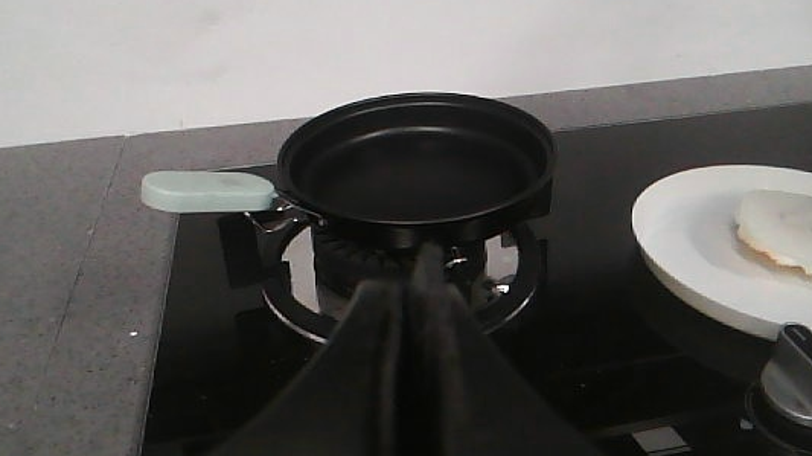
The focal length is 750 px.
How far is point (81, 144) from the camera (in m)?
0.675
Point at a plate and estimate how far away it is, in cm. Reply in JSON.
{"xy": [683, 223], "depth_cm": 50.3}
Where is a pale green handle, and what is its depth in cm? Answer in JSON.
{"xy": [165, 191], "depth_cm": 35.0}
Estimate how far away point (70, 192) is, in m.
0.596
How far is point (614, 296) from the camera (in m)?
0.454
